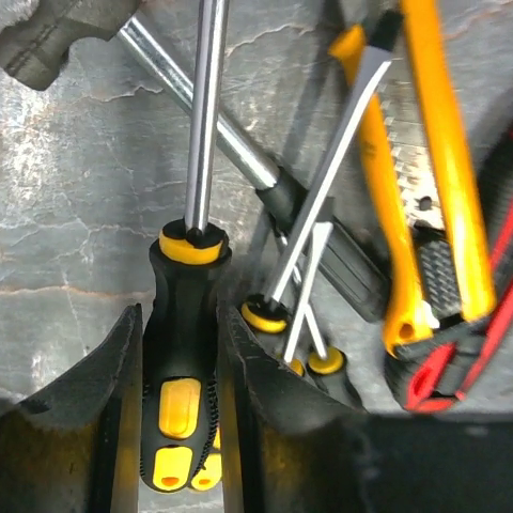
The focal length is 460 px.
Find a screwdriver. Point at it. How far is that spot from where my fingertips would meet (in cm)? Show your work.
Where the fingertips would meet: at (182, 315), depth ≈ 14.9 cm
Screwdriver: at (189, 250), depth ≈ 12.2 cm
Ahead = object depth − fingertip depth = 12.2 − 14.9 = -2.7 cm
Right of the fingertips ≈ 0.2 cm
Down from the fingertips ≈ -2.0 cm
Distance = √(ahead² + right² + down²) = √((-2.7)² + 0.2² + (-2.0)²) = 3.4 cm
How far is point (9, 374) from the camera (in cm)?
19.4
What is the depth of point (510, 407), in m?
0.24
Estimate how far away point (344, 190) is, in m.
0.17
